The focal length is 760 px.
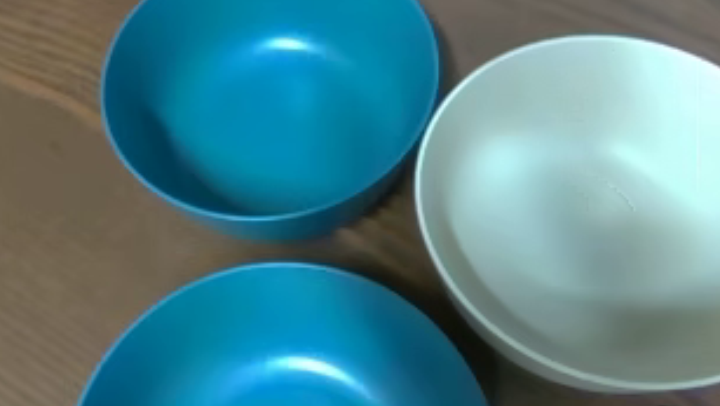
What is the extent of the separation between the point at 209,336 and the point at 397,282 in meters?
0.102

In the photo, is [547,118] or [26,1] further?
[26,1]

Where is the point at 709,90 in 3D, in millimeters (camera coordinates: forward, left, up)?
(371, -158, 52)

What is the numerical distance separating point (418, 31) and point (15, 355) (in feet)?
0.866

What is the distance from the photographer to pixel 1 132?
1.424 ft

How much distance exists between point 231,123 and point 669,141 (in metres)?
0.230

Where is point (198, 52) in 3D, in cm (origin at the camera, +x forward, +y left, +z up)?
(43.6, 9.5, 8.8)

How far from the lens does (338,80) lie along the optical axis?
17.63 inches

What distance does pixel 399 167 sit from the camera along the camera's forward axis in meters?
0.379

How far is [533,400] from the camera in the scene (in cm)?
36.4

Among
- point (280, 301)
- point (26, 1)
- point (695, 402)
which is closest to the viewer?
point (280, 301)

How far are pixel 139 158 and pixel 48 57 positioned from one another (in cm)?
14.1

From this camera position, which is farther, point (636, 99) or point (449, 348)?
point (636, 99)

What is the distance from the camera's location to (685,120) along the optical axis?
1.269 ft

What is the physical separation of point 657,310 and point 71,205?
0.306 metres

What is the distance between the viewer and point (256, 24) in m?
0.445

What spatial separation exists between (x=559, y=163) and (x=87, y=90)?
0.276 m

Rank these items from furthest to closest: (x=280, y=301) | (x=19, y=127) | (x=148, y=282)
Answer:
1. (x=19, y=127)
2. (x=148, y=282)
3. (x=280, y=301)

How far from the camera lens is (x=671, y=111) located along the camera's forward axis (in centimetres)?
38.8

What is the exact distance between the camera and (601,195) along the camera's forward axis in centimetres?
41.1

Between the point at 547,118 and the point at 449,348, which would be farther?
the point at 547,118

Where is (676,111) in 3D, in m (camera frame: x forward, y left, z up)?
(0.386, -0.150, 0.044)

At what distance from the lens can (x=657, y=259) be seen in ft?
1.296
